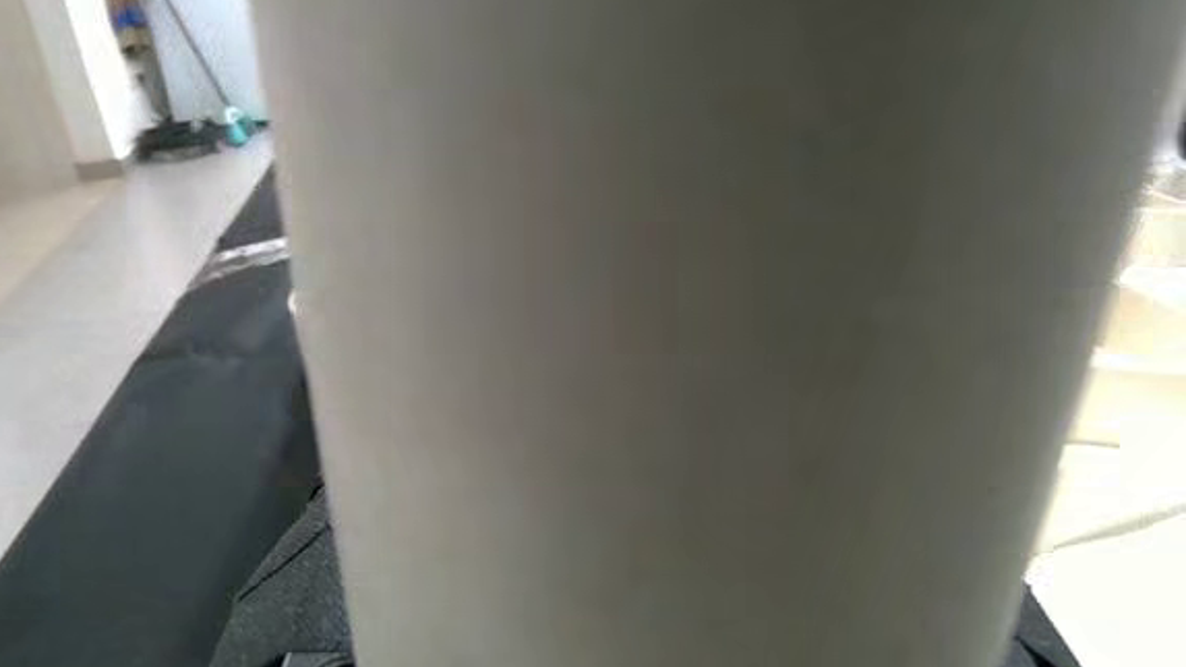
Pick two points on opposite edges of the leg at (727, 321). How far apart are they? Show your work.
True size ≈ 4.8 cm
Edges: (297, 321), (1102, 321)
Apparent size = 1102 - 297 = 805 px
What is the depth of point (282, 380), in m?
0.379
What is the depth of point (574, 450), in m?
0.048
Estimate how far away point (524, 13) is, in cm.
3.9
